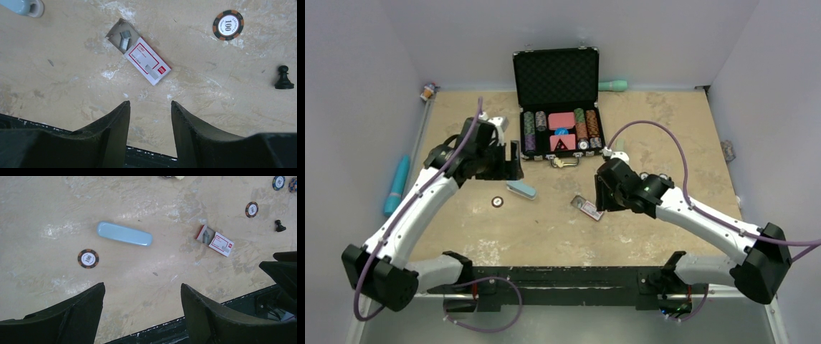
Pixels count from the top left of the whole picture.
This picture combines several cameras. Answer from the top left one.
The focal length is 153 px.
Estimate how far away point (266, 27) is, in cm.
20.4
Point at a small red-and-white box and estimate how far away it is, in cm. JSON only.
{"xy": [149, 61], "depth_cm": 23.3}
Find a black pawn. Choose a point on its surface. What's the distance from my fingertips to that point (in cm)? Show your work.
Where the fingertips would meet: at (149, 113), depth ~ 14.8 cm
Black pawn: at (284, 78), depth ~ 20.9 cm
Ahead = object depth - fingertip depth = 20.9 - 14.8 = 6.1 cm
Right of the fingertips ~ 18.7 cm
Down from the fingertips ~ -3.7 cm
Total distance = sqrt(ahead**2 + right**2 + down**2) = sqrt(6.1**2 + 18.7**2 + (-3.7)**2) = 20.0 cm
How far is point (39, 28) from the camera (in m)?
0.258
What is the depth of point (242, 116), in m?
0.248
